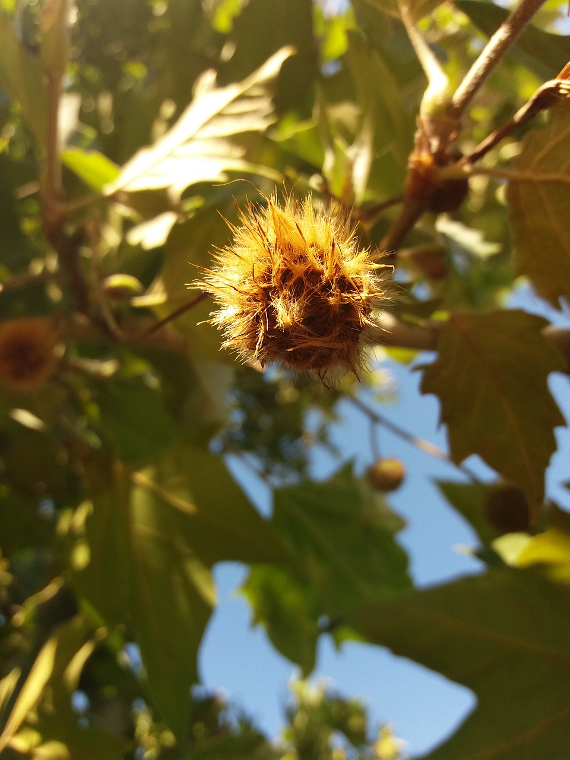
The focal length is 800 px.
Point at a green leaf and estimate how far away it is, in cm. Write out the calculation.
Position in the image: (168, 561)
Endpoints: (162, 716), (182, 447)
Size in the image = √((182 - 162)² + (716 - 447)²) = 270 px
Actual size ≈ 11.1 cm
Distance from the camera = focal length × actual size / size in the image = 800 × 11.1 / 270 = 32.9 cm
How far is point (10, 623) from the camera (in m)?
0.433
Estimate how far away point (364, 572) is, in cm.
39.2
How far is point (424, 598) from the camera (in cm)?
27.7
